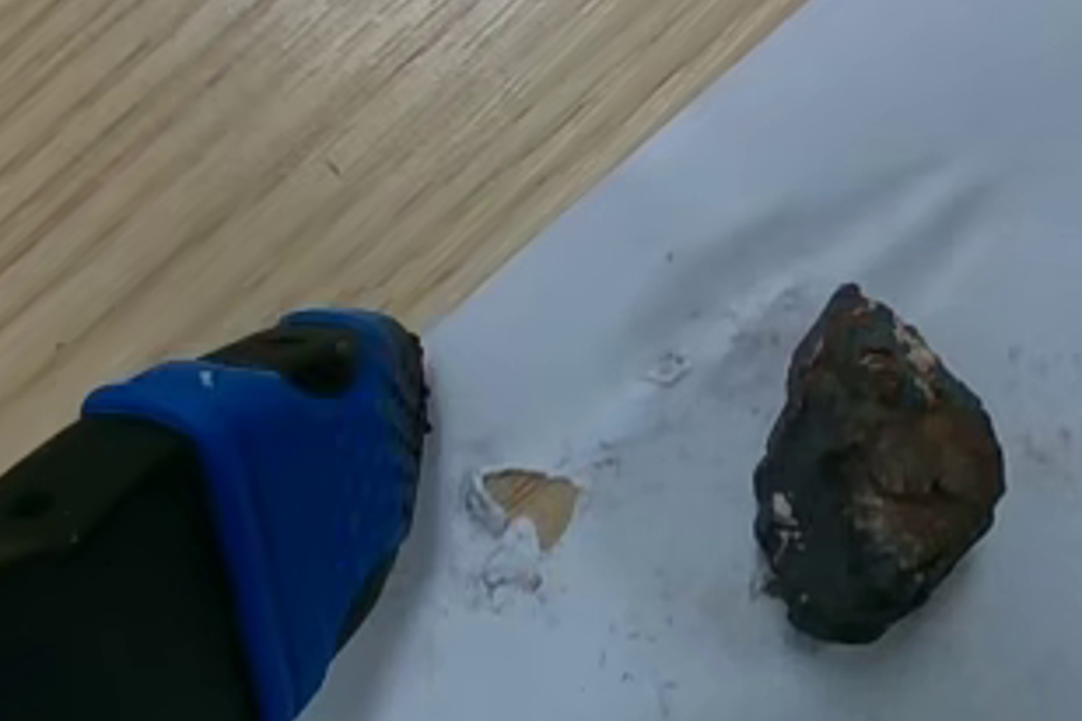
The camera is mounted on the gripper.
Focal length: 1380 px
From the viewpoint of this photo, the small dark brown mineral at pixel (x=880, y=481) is 10 cm away.
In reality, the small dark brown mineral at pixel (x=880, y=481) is 2 cm wide.
